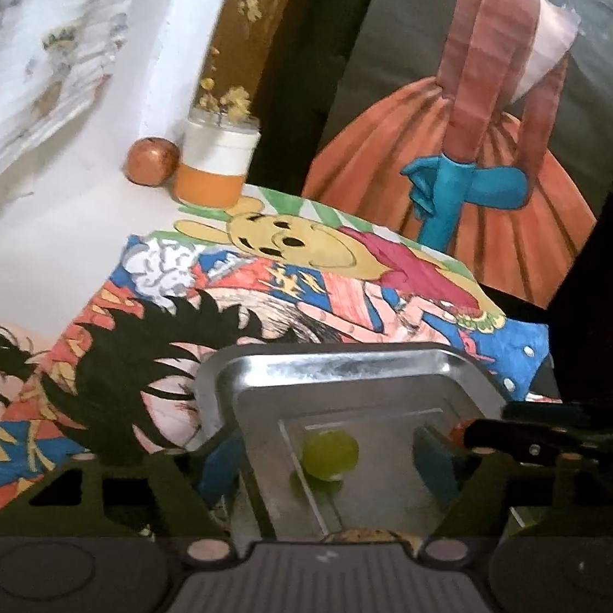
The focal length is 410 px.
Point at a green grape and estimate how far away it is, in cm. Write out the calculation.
Position in the image: (331, 452)
Edge pixels: (302, 455), (358, 455)
Size in pixels = 358 - 302 = 56 px
Physical size ~ 2.6 cm
Depth = focal length * physical size / size in pixels = 410 * 2.6 / 56 = 19.0 cm
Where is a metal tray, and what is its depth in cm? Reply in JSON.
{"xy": [270, 393], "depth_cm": 22.4}
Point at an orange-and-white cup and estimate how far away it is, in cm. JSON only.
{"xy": [219, 148], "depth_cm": 38.1}
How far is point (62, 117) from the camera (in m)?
0.25
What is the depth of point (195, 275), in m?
0.29
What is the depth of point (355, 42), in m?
0.57
